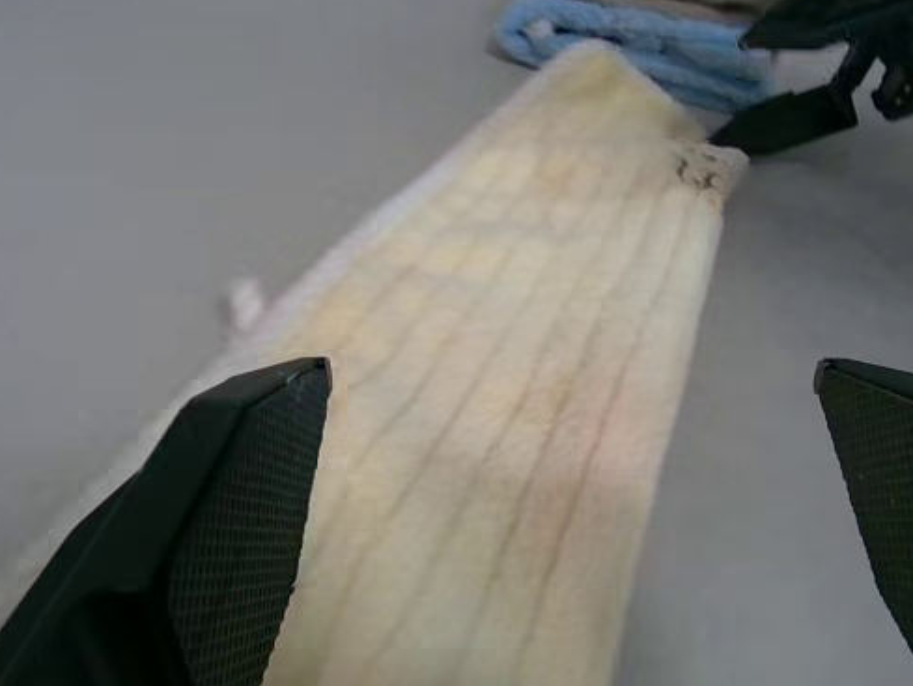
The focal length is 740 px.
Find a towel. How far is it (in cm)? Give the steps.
Pixel: (693, 58)
Endpoints: (500, 16), (768, 79)
Apparent size = sqrt((768 - 500)**2 + (79 - 16)**2) = 275 px
Real size ~ 15.7 cm
Depth = focal length * real size / apparent size = 740 * 15.7 / 275 = 42.2 cm
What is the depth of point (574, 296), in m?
0.235
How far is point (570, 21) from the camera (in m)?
0.420
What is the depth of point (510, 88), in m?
0.392
